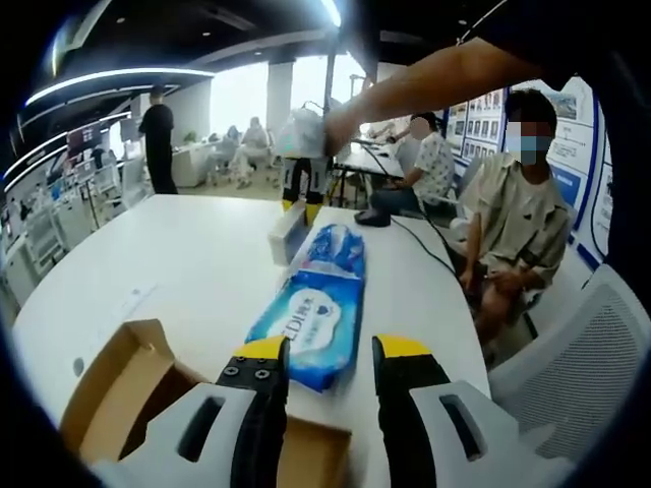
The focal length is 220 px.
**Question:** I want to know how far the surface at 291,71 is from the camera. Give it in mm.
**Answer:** ~3431 mm

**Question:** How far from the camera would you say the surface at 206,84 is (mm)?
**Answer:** ~3393 mm

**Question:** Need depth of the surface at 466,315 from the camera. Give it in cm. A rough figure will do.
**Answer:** ~30 cm

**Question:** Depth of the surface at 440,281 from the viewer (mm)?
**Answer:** ~373 mm

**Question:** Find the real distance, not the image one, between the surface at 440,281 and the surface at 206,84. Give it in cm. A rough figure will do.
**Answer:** ~582 cm

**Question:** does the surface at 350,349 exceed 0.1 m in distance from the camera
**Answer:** yes

